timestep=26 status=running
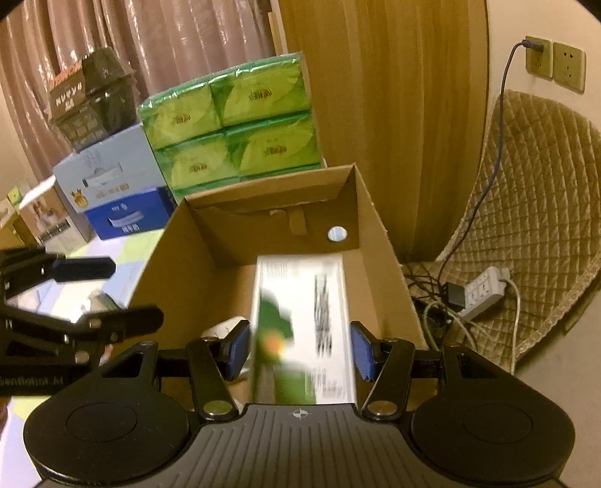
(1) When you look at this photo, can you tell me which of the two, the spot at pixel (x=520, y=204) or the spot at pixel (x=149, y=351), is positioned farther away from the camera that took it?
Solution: spot at pixel (x=520, y=204)
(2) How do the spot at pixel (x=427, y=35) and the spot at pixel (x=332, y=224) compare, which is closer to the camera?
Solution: spot at pixel (x=332, y=224)
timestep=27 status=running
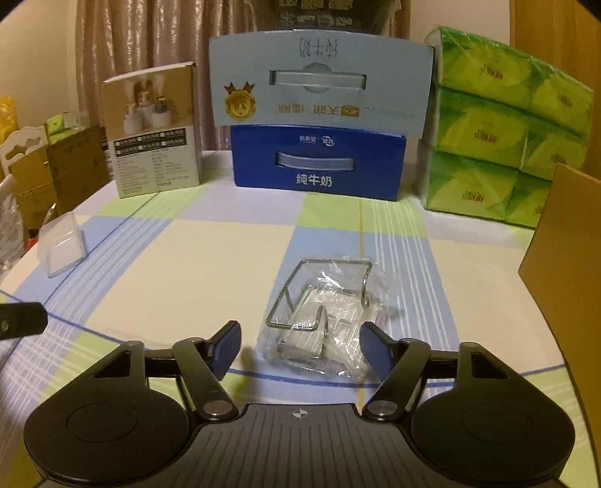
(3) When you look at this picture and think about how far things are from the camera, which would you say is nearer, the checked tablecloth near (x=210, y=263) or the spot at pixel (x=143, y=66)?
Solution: checked tablecloth near (x=210, y=263)
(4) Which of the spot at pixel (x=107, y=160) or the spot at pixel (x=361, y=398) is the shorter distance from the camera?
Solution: spot at pixel (x=361, y=398)
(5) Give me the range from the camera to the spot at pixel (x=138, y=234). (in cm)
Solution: 28.5
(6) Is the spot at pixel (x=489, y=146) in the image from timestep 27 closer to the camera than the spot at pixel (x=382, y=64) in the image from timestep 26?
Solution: yep
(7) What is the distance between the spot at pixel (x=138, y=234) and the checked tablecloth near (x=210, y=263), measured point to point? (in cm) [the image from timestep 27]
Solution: 11.5
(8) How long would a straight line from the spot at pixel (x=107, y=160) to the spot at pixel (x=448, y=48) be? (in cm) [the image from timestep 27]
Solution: 134.8
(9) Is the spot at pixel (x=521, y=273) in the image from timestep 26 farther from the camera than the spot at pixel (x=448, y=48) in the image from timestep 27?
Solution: yep
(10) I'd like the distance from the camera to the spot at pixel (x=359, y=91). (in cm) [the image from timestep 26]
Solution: 54.0
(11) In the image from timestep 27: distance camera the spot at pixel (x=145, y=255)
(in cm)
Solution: 25.6
